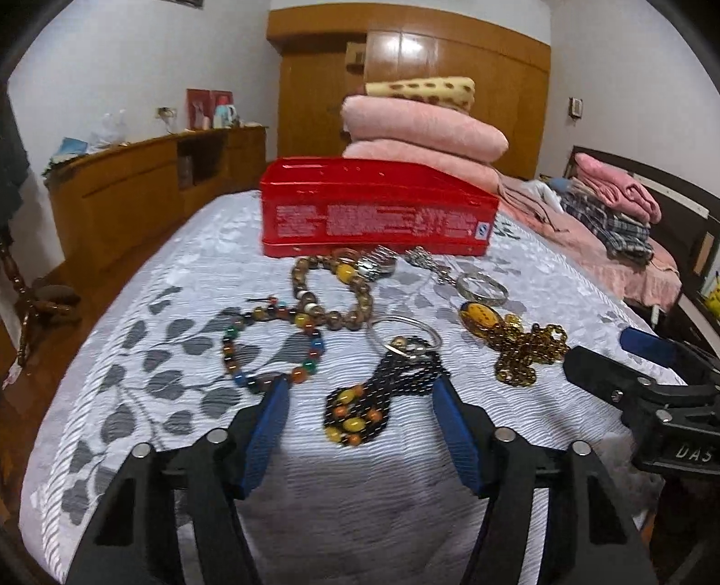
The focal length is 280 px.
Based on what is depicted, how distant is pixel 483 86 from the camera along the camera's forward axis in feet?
7.929

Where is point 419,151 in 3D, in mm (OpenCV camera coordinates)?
(219, -527, 935)

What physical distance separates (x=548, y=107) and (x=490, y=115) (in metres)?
0.842

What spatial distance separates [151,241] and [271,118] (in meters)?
2.801

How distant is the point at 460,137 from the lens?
2.873ft

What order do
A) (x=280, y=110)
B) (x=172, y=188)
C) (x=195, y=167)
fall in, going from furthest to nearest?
(x=280, y=110), (x=195, y=167), (x=172, y=188)

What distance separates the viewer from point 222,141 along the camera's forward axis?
1.800 m

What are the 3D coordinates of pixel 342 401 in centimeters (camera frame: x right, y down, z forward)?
(-0.7, 4.6, 11.1)

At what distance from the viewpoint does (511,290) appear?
0.764 feet

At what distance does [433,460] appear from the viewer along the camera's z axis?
10.0 cm

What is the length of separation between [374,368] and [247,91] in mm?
3561

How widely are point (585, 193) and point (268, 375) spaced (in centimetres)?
140.9

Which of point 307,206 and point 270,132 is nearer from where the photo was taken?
point 307,206

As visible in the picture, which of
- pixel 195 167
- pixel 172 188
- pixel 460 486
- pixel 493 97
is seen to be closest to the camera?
pixel 460 486

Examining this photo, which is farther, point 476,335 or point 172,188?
point 172,188

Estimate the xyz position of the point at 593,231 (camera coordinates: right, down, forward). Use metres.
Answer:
(0.971, -0.273, 0.846)

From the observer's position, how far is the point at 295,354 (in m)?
0.148

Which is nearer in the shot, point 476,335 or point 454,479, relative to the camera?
point 454,479

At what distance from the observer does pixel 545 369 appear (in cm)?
14.9

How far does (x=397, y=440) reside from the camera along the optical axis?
0.356 feet

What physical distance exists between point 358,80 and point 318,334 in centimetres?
381.6

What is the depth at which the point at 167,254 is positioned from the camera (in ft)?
0.782
